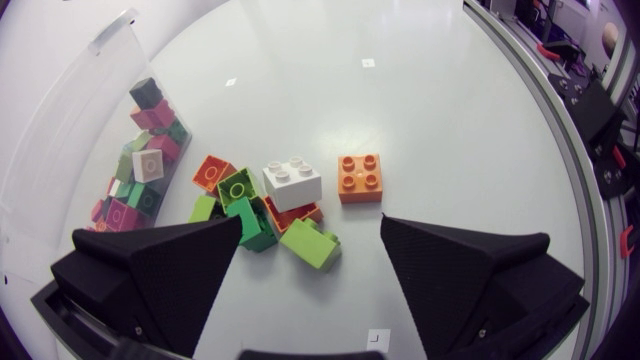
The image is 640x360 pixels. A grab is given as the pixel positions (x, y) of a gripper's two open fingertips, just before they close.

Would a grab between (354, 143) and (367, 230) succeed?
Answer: Yes

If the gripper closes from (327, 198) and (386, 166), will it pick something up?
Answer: No

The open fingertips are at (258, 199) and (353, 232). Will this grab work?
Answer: No

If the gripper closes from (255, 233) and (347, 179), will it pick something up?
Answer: Yes

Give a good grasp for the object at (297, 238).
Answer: [[265, 232], [338, 182]]

